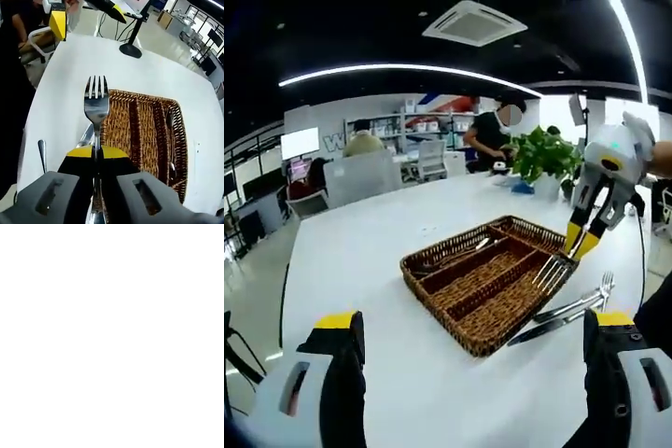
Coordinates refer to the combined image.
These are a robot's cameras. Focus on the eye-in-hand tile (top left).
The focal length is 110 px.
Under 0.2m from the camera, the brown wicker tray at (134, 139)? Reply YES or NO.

NO.

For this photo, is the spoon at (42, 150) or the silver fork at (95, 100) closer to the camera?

The silver fork.

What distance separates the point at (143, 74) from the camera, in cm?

39.9cm.

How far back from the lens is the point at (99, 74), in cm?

33.6cm.

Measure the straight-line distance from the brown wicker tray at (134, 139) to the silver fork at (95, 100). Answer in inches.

6.7in.

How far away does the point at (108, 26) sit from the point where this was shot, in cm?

201.9cm.

